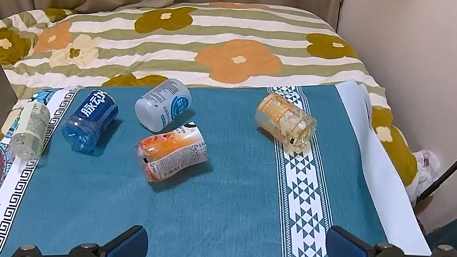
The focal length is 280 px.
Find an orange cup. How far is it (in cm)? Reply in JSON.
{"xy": [172, 153], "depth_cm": 34.4}
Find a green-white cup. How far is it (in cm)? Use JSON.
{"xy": [29, 130], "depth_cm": 35.7}
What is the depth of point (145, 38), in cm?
99.8
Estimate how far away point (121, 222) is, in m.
0.337
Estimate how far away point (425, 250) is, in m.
0.252
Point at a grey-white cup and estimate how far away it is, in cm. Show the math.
Location: (163, 103)
Edge pixels: (140, 123), (185, 86)
Size in pixels = √((185 − 140)² + (123 − 86)²) = 58 px
Real size ≈ 9.1 cm
Depth = focal length × real size / size in pixels = 280 × 9.1 / 58 = 43.9 cm
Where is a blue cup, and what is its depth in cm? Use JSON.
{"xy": [90, 119], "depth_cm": 37.6}
